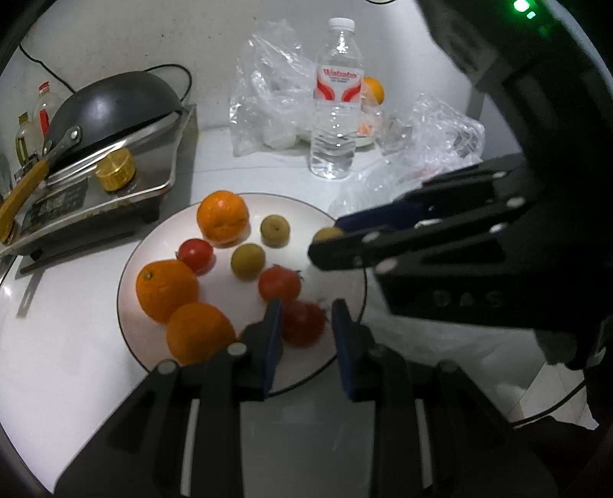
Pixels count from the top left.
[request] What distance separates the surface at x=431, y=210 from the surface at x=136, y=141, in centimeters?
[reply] about 32.2 centimeters
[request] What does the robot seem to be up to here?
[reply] It seems to be picking up or placing fruit at the round dish.
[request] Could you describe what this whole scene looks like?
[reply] A dark robot gripper reaches over a round white dish with a dark rim that holds orange, red and yellow-green fruit. Behind it on the white table are a clear water bottle and crumpled clear plastic bags. A dark wok with a wooden handle sits on a silver cooker to the left.
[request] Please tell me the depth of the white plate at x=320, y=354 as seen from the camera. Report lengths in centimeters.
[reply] about 11.9 centimeters
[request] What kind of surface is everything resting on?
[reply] A white tabletop
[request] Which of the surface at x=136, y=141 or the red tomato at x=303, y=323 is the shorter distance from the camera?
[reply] the red tomato at x=303, y=323
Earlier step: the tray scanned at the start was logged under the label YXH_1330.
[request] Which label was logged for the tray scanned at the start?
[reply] YXH_1330
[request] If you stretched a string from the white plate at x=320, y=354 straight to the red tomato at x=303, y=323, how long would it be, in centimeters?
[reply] about 2.0 centimeters
